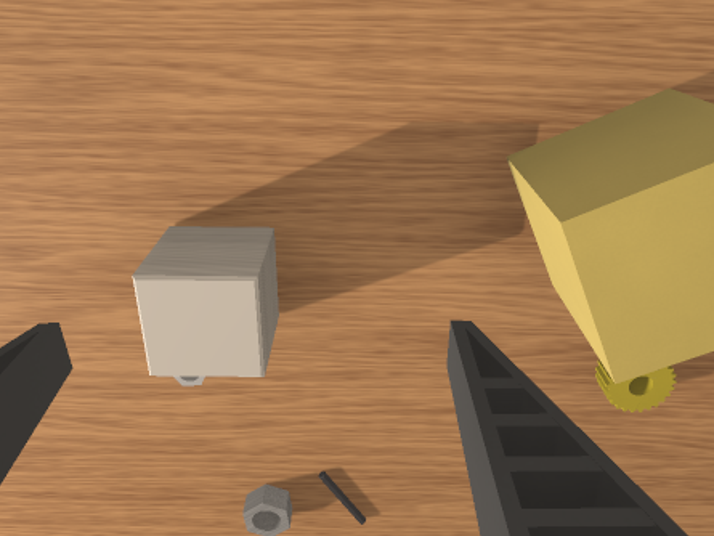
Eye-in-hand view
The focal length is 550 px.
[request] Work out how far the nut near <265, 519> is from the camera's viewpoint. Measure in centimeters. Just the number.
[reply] 26.2
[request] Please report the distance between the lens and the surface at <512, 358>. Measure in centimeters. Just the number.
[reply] 22.4
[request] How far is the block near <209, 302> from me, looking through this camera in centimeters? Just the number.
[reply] 16.8
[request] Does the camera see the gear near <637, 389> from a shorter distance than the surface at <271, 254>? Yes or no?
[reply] No.
